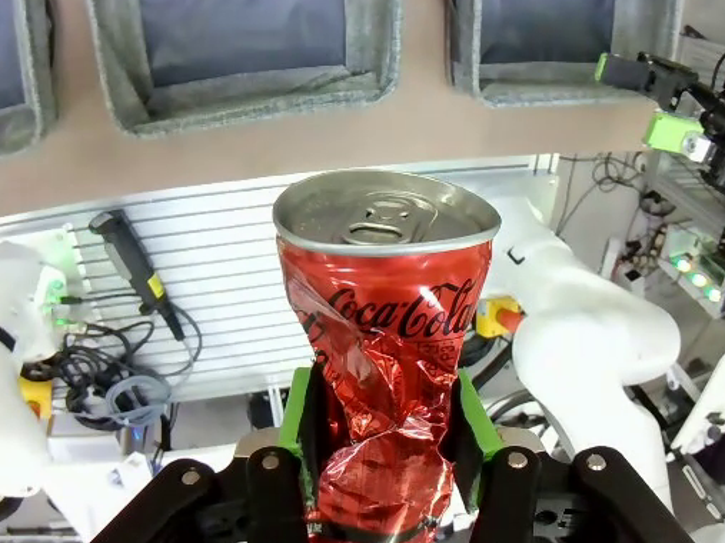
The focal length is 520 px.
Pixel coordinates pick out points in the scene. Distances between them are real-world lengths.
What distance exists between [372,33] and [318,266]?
0.466 meters

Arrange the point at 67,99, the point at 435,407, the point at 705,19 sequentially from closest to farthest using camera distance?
the point at 435,407 < the point at 67,99 < the point at 705,19

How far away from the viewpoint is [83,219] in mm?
703

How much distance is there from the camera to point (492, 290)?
2.812 feet

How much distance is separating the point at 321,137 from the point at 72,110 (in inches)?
11.37

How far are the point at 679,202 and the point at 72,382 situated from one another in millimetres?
1920

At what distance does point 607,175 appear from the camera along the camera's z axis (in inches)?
73.43

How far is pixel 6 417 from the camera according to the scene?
0.473 meters

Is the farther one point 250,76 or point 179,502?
point 250,76

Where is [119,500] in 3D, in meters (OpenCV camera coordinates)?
(-0.504, 0.480, 0.927)

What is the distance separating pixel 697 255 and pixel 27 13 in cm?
255.9

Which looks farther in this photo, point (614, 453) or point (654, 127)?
point (654, 127)

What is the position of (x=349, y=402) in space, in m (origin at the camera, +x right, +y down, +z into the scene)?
(-0.003, 0.034, 0.131)

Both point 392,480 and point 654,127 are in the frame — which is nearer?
point 392,480

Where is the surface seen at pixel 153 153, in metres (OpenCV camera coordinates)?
(-0.237, -0.134, 0.547)

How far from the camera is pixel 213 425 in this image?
40.55 inches

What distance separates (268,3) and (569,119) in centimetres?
42.2

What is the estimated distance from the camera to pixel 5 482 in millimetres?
447

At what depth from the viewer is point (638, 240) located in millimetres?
2121

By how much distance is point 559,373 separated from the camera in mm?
563

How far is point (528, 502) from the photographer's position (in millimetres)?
94

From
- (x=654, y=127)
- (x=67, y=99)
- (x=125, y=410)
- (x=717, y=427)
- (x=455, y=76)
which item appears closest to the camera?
(x=654, y=127)

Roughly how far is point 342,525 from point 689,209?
1.893 metres
